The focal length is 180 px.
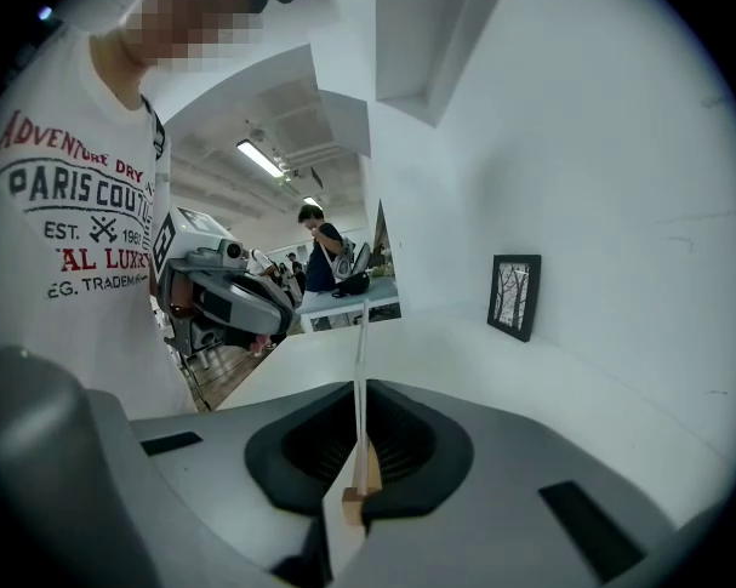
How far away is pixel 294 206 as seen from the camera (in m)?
4.234

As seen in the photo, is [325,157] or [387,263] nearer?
[387,263]

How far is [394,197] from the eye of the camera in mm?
489

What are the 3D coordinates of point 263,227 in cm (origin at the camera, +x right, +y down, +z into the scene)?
(-276.8, -176.3, 430.9)

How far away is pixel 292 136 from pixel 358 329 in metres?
3.315

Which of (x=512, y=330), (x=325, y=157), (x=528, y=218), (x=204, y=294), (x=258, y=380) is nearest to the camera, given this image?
(x=204, y=294)

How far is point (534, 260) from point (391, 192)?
0.402 m

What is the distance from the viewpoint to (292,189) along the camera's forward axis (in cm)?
363.9

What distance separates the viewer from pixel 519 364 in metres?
0.228

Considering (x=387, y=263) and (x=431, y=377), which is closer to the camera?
(x=431, y=377)

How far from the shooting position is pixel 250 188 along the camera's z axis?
3182 millimetres

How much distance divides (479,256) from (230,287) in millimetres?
517

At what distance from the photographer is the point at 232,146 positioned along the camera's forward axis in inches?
78.93

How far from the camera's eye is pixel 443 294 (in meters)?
0.534

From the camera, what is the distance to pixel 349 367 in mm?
345

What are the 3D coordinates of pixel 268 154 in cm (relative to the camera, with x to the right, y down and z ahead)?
(-168.8, -236.3, 241.8)

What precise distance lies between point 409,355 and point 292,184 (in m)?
4.560

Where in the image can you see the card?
(361, 346)
